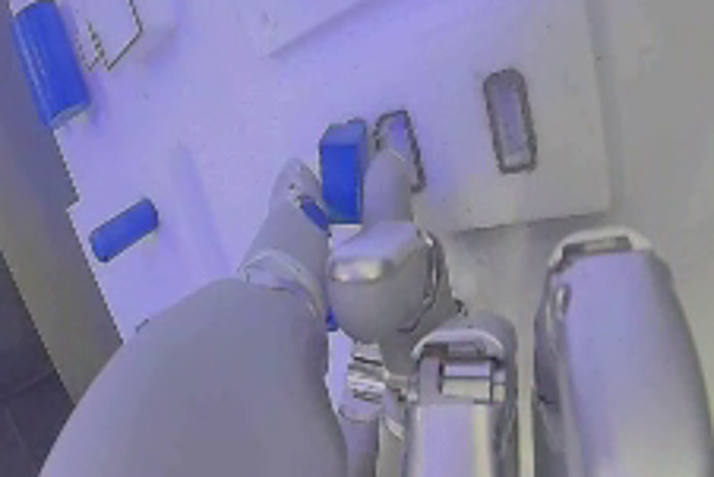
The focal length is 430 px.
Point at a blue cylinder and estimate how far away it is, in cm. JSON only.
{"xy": [45, 52], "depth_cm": 21.8}
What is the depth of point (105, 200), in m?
0.27
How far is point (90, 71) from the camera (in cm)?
23.0
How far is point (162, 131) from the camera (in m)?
0.21
